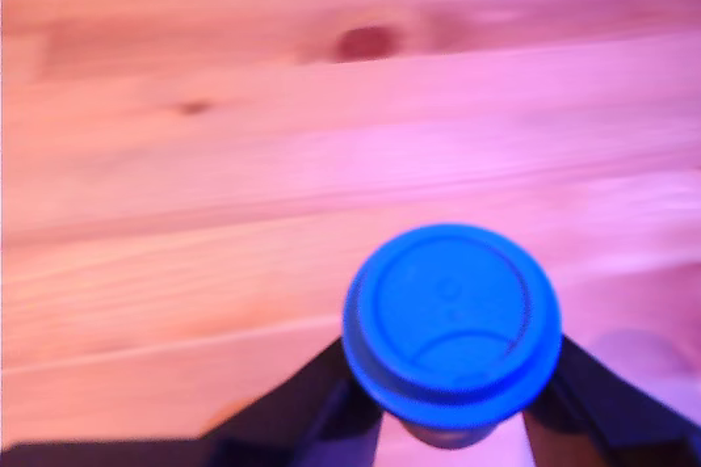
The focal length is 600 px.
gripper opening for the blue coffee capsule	3.1 cm
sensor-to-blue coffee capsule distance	8.5 cm
